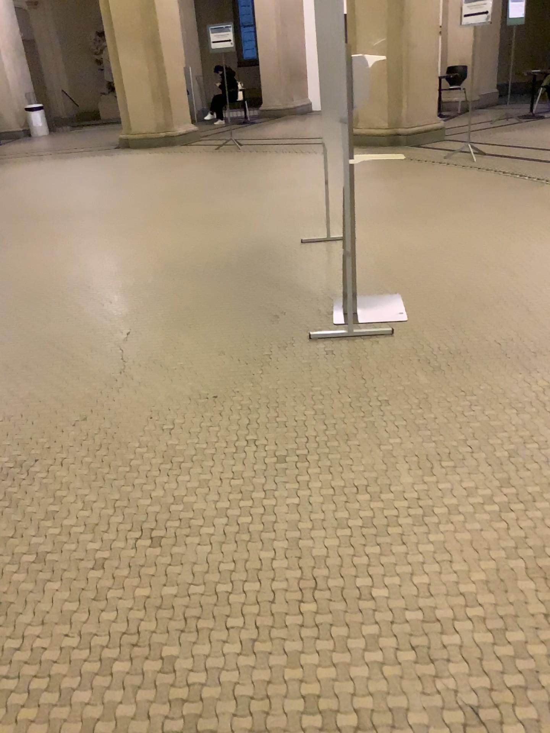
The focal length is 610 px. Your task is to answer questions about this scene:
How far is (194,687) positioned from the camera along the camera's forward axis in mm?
1454

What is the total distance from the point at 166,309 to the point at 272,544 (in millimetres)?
2149

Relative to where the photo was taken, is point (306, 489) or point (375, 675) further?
point (306, 489)

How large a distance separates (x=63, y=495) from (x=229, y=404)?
787 millimetres

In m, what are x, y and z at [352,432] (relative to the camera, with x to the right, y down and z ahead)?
(0.31, 0.29, 2.36)

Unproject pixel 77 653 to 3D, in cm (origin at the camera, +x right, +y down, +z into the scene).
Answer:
(-51, 76, 157)

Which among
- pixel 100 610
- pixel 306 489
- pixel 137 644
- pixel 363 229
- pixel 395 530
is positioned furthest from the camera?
pixel 363 229

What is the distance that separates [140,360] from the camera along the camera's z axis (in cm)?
310

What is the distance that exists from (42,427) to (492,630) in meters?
1.92

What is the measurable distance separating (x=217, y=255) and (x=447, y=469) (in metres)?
2.94

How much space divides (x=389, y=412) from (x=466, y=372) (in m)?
0.47

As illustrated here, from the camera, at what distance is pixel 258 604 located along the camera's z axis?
166 cm

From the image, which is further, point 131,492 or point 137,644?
point 131,492

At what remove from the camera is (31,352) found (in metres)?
3.33

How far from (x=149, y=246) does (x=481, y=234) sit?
259 centimetres

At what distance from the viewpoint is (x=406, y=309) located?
3393 millimetres

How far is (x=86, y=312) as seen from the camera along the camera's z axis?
381 cm

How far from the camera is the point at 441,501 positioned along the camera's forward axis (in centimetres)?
197

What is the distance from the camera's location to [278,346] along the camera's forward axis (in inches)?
122

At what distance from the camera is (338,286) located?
3.78 meters

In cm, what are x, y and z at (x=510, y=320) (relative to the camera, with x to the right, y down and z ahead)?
(122, -19, 313)

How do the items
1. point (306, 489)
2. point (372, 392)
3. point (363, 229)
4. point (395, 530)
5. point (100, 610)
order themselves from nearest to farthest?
point (100, 610), point (395, 530), point (306, 489), point (372, 392), point (363, 229)
